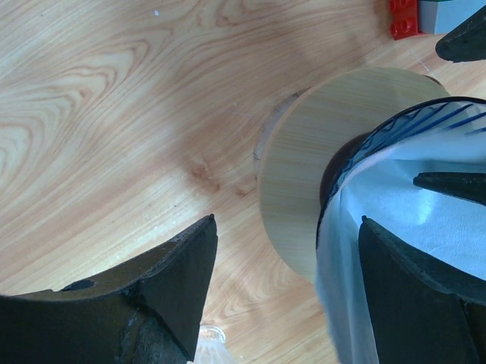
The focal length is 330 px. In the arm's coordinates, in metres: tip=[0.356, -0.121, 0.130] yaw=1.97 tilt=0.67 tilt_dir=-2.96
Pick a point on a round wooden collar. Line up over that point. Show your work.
Round wooden collar: at (305, 182)
Spot straight below the gripper: (283, 215)
Gap right in the picture ≈ 0.010 m
Gap up in the picture ≈ 0.016 m
Picture right, in the arm's axes = (cos(yaw), sin(yaw)) = (cos(1.97), sin(1.97)) = (-0.389, 0.921)
Picture up, in the arm's axes = (-sin(yaw), cos(yaw)) = (-0.921, -0.389)
Move = gap right × picture right + gap up × picture up = 0.010 × (-0.389, 0.921) + 0.016 × (-0.921, -0.389) = (-0.019, 0.003) m
New position = tip + move = (0.356, -0.121) + (-0.019, 0.003) = (0.337, -0.118) m
Length of the move = √((-0.019)² + 0.003²) = 0.019 m
Lined up before the move (within 0.02 m)? 0.019 < 0.02, so yes
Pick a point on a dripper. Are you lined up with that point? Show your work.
Dripper: at (448, 121)
Spot straight below the gripper: (283, 215)
Gap right in the picture ≈ 0.051 m
Gap up in the picture ≈ 0.048 m
Picture right, in the arm's axes = (cos(yaw), sin(yaw)) = (cos(1.97), sin(1.97)) = (-0.389, 0.921)
Picture up, in the arm's axes = (-sin(yaw), cos(yaw)) = (-0.921, -0.389)
Move = gap right × picture right + gap up × picture up = 0.051 × (-0.389, 0.921) + 0.048 × (-0.921, -0.389) = (-0.064, 0.028) m
New position = tip + move = (0.356, -0.121) + (-0.064, 0.028) = (0.292, -0.093) m
Length of the move = √((-0.064)² + 0.028²) = 0.070 m
Lined up (within 0.02 m)? 0.070 ≥ 0.02, so no
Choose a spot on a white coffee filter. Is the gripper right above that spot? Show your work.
White coffee filter: at (463, 228)
Spot straight below the gripper: (283, 215)
Gap right in the picture ≈ 0.073 m
Gap up in the picture ≈ 0.003 m
Picture right, in the arm's axes = (cos(yaw), sin(yaw)) = (cos(1.97), sin(1.97)) = (-0.389, 0.921)
Picture up, in the arm's axes = (-sin(yaw), cos(yaw)) = (-0.921, -0.389)
Move = gap right × picture right + gap up × picture up = 0.073 × (-0.389, 0.921) + 0.003 × (-0.921, -0.389) = (-0.031, 0.066) m
New position = tip + move = (0.356, -0.121) + (-0.031, 0.066) = (0.325, -0.055) m
Length of the move = √((-0.031)² + 0.066²) = 0.073 m
Lined up (within 0.02 m)? 0.073 ≥ 0.02, so no
